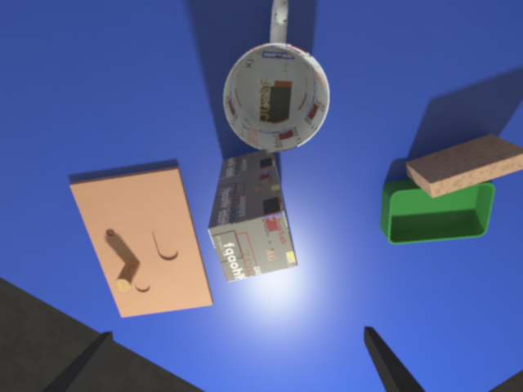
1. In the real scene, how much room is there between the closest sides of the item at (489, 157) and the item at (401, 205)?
0.5 cm
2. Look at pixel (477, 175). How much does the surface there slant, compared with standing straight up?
90°
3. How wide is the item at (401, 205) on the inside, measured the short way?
6.3 cm
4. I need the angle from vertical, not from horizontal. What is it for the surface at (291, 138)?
2°
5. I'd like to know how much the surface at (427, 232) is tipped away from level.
88°
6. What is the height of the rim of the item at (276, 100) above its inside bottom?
8.1 cm
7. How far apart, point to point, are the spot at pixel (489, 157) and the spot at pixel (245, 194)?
24.5 cm
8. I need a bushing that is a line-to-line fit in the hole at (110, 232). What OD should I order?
1.0 cm
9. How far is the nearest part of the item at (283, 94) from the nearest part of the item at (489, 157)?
12.9 cm
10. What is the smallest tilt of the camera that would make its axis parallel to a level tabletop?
66°
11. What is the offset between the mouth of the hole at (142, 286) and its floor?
0.3 cm
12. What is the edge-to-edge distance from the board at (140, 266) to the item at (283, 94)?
9.2 cm
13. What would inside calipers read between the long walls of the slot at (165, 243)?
2.4 cm
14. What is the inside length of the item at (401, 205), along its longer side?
10.9 cm
